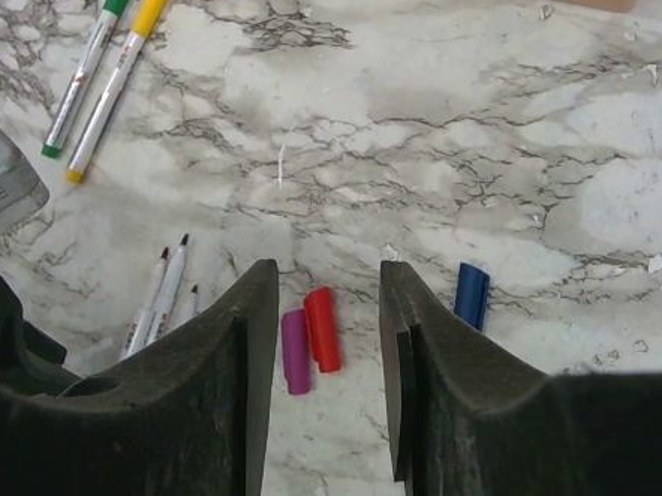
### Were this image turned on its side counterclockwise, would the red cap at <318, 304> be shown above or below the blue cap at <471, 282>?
Below.

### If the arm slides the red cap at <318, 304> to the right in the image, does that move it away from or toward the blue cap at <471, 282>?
Toward.

